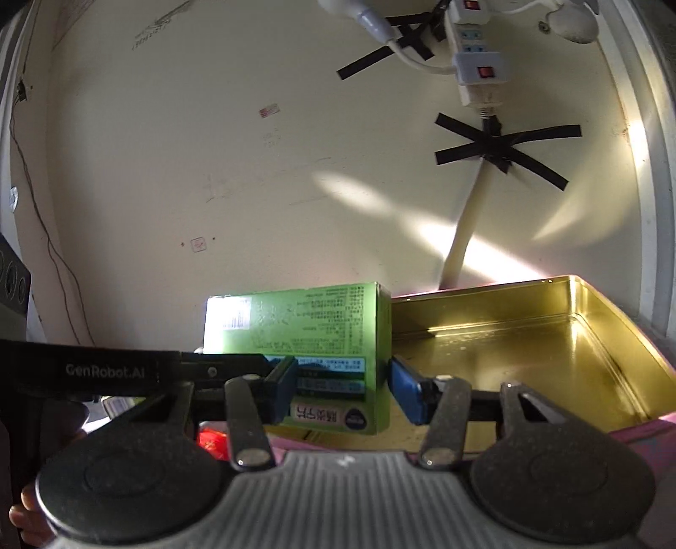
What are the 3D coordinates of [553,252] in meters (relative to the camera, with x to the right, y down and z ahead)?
(0.304, -0.058, 0.385)

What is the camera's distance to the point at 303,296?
0.151 m

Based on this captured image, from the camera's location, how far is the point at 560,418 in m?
0.063

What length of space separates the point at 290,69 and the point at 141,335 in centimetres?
64.5

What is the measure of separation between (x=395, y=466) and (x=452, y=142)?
1.382 ft

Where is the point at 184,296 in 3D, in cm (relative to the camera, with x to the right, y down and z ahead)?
(-31.4, 0.9, 55.7)

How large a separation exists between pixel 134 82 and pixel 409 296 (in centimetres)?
69.9

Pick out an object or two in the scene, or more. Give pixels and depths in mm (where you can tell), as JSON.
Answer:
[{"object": "red pack", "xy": [213, 441]}, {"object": "power strip", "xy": [477, 72], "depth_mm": 280}, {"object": "open tin", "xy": [528, 351], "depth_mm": 333}]

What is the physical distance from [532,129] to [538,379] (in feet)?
1.083

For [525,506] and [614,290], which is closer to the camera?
[525,506]

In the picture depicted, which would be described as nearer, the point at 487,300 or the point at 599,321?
the point at 599,321

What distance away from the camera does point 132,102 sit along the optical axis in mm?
452

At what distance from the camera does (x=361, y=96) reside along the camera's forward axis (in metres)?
0.381

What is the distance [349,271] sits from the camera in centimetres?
46.7

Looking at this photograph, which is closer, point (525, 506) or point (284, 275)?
point (525, 506)

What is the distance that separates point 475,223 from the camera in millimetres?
403

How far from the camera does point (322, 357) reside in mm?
139

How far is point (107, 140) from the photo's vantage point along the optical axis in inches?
19.36
